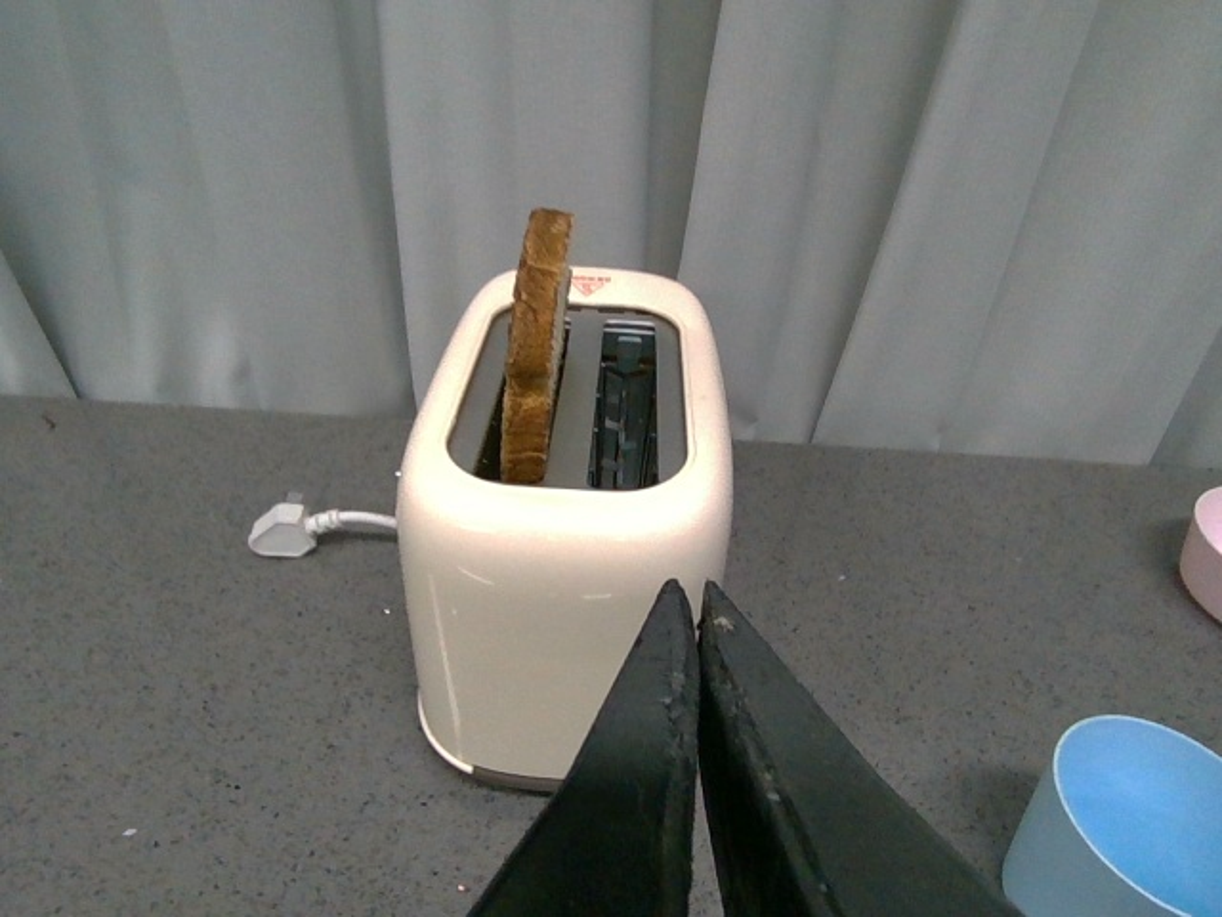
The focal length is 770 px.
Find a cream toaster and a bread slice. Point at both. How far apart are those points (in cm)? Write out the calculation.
Cream toaster: pixel (531, 581), depth ≈ 26.4 cm
Bread slice: pixel (541, 291), depth ≈ 24.7 cm
Difference in the image plane ≈ 9.6 cm
Depth difference = 26.4 - 24.7 = 1.7 cm
Total distance = √(difference in the image plane² + depth difference²) = √(9.6² + 1.7²) = 9.7 cm
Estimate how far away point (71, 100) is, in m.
0.479
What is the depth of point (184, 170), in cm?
50.0
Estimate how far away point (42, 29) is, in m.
0.456
